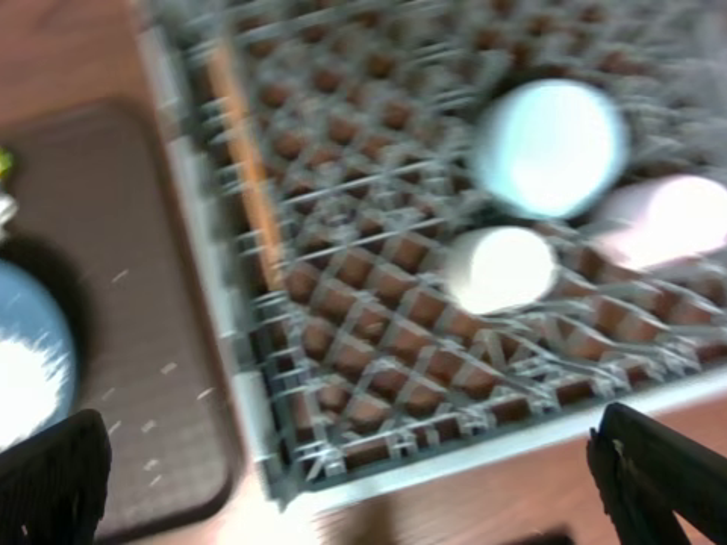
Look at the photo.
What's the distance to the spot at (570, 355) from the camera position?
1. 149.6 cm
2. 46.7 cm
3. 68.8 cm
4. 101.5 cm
2.
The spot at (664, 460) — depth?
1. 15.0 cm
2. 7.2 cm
2.
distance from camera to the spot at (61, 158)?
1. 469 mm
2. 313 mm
1.
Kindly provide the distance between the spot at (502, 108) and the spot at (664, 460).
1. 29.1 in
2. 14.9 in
2.
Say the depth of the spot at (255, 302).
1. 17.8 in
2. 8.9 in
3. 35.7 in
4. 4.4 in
1.
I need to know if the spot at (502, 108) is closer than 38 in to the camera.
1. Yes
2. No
1.
